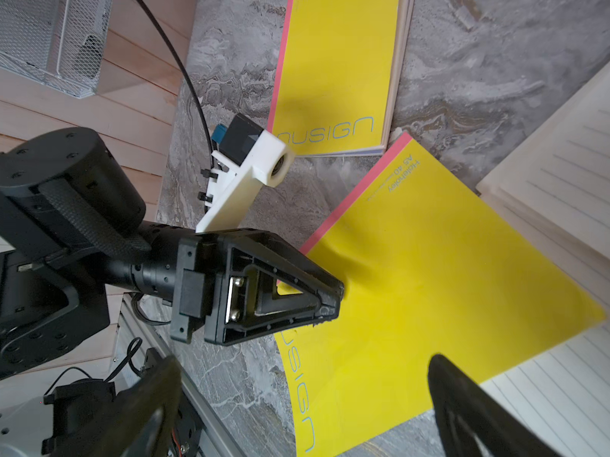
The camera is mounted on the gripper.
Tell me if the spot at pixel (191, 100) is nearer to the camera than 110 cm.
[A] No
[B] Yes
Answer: B
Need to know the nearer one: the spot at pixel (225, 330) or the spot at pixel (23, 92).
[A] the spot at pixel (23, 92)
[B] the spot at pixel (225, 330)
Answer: B
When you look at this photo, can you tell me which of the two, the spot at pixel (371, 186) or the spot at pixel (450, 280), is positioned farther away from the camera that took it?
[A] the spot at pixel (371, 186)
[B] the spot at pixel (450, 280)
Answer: A
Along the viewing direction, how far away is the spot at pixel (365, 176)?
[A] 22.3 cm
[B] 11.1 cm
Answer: A
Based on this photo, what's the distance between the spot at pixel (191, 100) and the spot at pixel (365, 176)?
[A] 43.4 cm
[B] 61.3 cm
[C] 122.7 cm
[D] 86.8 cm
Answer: A
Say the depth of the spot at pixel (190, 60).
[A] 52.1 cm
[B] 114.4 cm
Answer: A
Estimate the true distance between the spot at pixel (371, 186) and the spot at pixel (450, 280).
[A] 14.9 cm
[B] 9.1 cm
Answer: B
